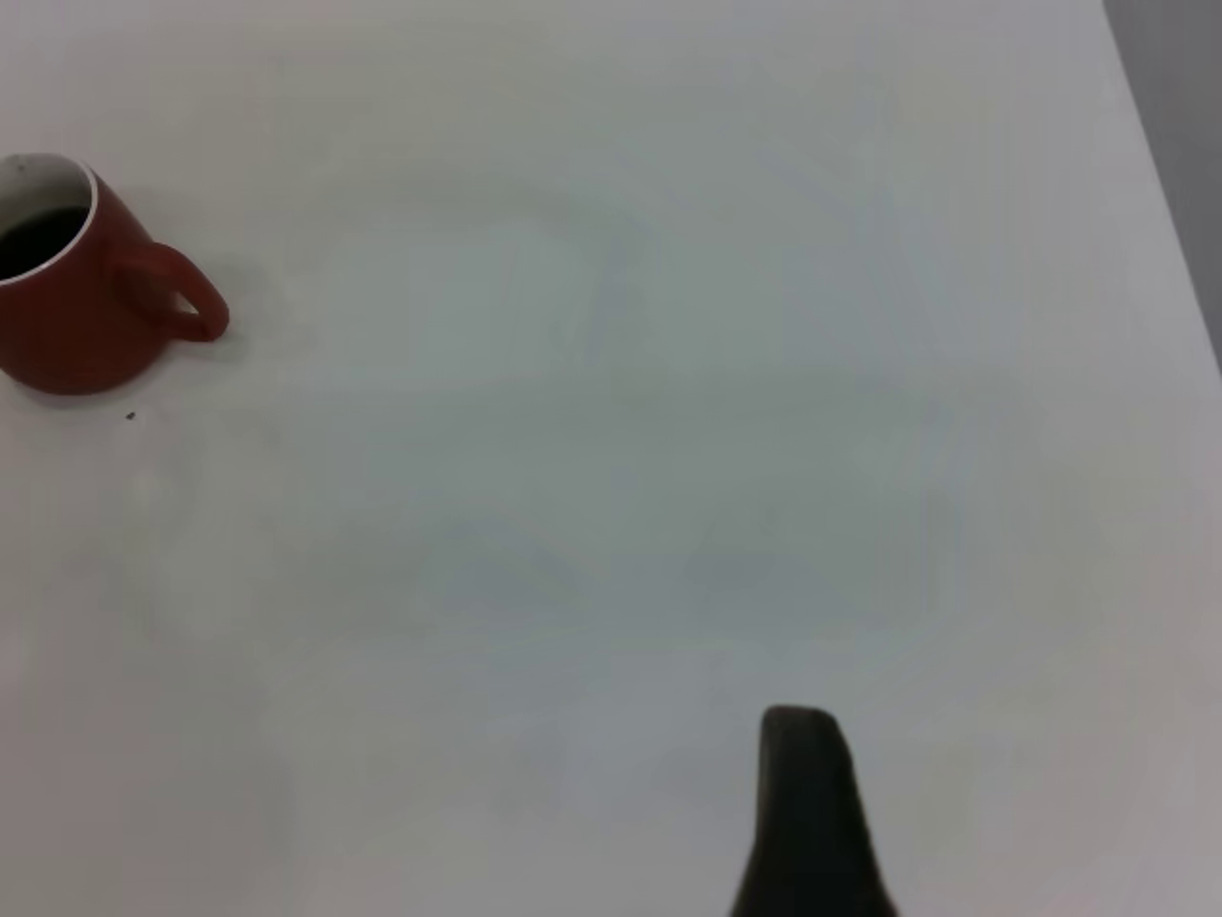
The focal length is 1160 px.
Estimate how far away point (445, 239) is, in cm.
61.0
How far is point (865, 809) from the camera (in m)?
0.462
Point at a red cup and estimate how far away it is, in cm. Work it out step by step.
Position in the image: (90, 314)
Edges: (114, 195), (114, 386)
Apparent span = 386 - 195 = 191 px
True span ≈ 9.2 cm
Distance from the camera = focal length × true span / apparent span = 1160 × 9.2 / 191 = 55.9 cm
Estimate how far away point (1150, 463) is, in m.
0.531
